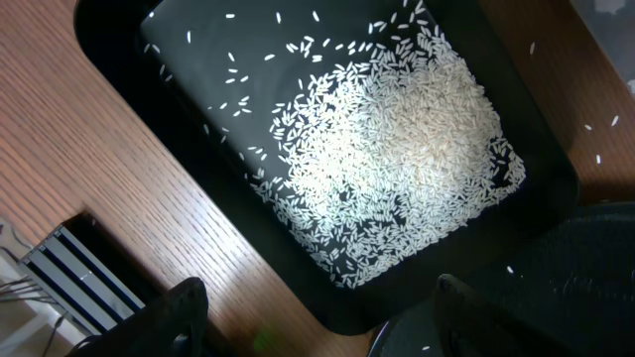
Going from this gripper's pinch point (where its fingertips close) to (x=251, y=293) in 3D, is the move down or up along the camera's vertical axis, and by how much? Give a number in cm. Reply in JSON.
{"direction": "down", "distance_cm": 6.1}

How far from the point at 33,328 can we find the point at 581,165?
1.481 feet

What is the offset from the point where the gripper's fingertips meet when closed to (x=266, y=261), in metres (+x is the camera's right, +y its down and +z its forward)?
(-0.035, 0.021, 0.123)

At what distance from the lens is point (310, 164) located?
9.19 inches

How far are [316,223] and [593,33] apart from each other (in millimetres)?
220

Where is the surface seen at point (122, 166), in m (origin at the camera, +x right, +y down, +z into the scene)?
(-0.148, -0.011, 0.241)

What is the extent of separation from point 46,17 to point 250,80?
0.469 feet

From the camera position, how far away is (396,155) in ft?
0.745

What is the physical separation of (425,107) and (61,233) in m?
0.282

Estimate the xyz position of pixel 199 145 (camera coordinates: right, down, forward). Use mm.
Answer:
(-84, -25, 227)

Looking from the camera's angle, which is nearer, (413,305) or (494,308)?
(494,308)

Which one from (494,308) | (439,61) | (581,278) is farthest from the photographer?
(581,278)

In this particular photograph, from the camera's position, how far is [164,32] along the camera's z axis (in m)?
0.214

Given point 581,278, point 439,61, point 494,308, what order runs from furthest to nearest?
point 581,278 → point 439,61 → point 494,308

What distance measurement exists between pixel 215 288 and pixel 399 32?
239mm

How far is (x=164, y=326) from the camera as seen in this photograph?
7.4cm

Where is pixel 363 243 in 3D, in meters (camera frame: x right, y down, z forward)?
(0.035, 0.049, 0.249)

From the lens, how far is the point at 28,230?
0.858ft

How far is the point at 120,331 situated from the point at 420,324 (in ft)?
0.823

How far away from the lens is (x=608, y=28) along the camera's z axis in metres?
0.198

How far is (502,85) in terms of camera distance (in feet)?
0.653

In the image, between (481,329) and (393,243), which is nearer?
(481,329)

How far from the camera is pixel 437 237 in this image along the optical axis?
0.801 feet

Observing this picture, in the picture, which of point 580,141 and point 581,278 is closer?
point 580,141

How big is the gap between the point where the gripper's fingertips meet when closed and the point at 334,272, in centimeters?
16.9

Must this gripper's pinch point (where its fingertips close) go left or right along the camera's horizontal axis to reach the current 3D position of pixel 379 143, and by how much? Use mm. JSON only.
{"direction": "right", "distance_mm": 43}

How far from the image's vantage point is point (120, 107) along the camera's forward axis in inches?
9.03
